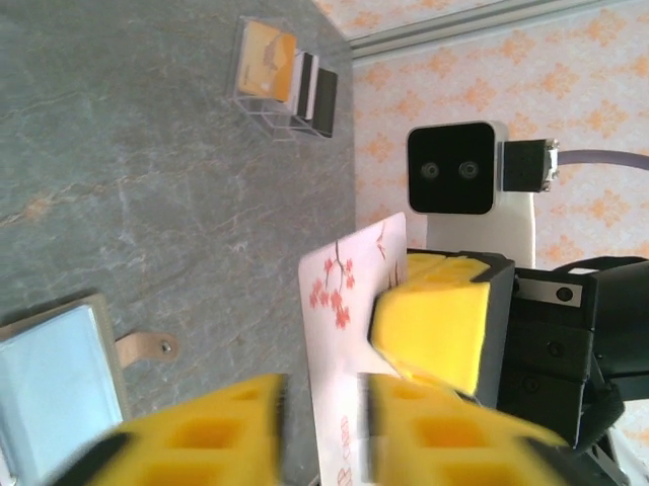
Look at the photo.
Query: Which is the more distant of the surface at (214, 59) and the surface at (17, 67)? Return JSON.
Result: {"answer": "surface at (214, 59)"}
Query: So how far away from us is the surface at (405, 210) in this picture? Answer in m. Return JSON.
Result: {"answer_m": 0.764}
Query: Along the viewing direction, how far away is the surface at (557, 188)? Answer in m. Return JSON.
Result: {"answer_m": 0.653}
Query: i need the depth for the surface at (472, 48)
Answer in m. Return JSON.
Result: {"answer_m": 0.712}
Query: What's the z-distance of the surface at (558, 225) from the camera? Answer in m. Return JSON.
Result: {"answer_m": 0.651}
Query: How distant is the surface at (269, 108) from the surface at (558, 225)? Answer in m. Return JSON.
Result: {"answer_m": 0.511}
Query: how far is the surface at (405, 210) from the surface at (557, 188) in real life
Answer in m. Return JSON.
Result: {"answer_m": 0.255}
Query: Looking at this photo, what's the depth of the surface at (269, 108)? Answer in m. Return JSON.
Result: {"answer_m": 0.433}
